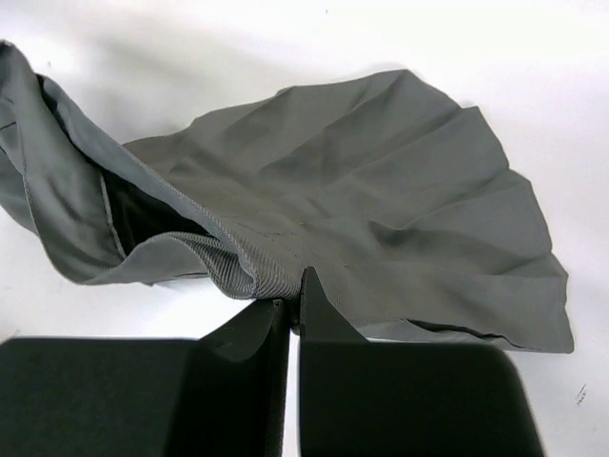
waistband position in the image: (x=229, y=271)
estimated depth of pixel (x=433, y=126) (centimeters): 38
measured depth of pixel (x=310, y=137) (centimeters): 40
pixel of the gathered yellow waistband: gathered yellow waistband not found
